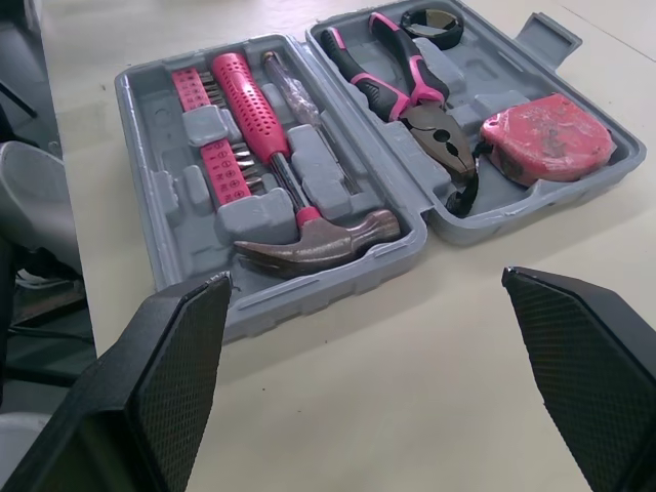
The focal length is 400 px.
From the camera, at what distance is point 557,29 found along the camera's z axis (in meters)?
0.247

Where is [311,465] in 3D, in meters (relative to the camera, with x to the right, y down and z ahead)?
(-0.008, 0.080, 0.144)

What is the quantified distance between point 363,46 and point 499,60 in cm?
9.6

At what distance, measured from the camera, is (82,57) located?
30.7 cm

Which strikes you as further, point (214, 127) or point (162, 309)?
point (214, 127)

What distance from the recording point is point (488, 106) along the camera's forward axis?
237 millimetres

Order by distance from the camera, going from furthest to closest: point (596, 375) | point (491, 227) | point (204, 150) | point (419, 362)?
1. point (204, 150)
2. point (491, 227)
3. point (419, 362)
4. point (596, 375)

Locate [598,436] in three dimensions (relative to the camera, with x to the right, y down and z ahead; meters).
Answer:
(0.045, 0.032, 0.068)

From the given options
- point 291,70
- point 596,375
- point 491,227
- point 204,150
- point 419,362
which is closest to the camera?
point 596,375

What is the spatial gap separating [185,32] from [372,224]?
10.24 inches

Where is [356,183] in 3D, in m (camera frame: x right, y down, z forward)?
(0.013, -0.031, 0.210)

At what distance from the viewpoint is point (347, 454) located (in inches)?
5.75

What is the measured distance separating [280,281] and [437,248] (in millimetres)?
79

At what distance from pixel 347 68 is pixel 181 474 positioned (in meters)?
0.251

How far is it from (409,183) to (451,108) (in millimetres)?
80

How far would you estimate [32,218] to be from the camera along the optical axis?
1.053 ft

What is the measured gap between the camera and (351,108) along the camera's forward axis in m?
0.239

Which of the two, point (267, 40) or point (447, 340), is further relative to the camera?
point (267, 40)

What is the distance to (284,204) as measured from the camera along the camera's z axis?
19.9 centimetres

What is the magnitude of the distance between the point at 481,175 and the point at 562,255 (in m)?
0.058

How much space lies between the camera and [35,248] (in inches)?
13.14

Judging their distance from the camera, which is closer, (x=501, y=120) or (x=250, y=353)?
(x=250, y=353)

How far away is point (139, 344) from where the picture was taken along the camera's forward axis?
0.065m
